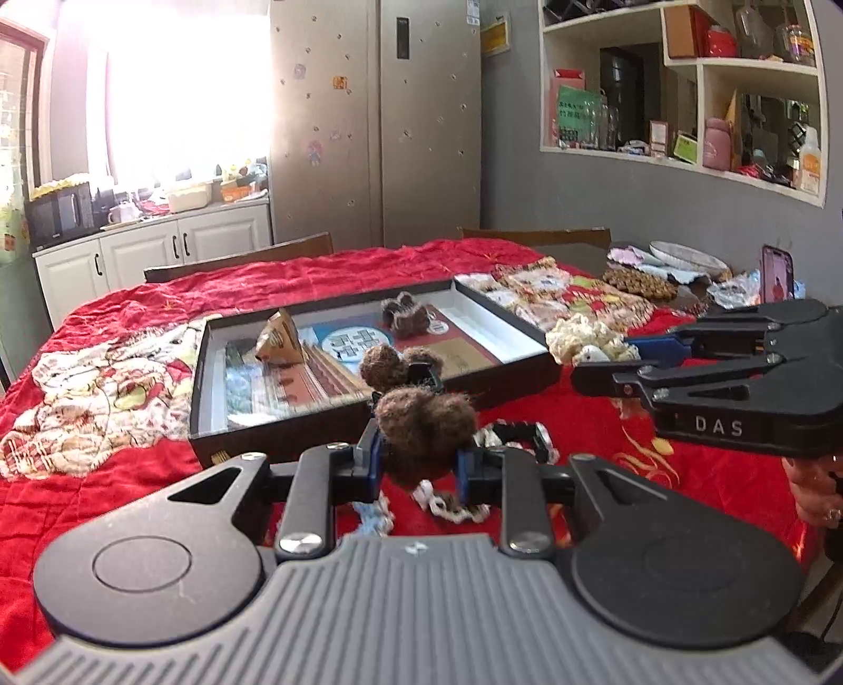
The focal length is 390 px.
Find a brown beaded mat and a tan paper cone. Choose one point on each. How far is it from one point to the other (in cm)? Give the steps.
Brown beaded mat: pixel (638, 282), depth ~ 66.4 cm
Tan paper cone: pixel (280, 338), depth ~ 36.8 cm
Offset in the image plane ~ 56.7 cm
Depth offset = 66.4 - 36.8 = 29.6 cm
Total distance = sqrt(offset in the image plane**2 + depth offset**2) = sqrt(56.7**2 + 29.6**2) = 64.0 cm
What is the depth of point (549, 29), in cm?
108.9
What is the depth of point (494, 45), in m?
1.41
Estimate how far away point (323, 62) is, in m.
1.22
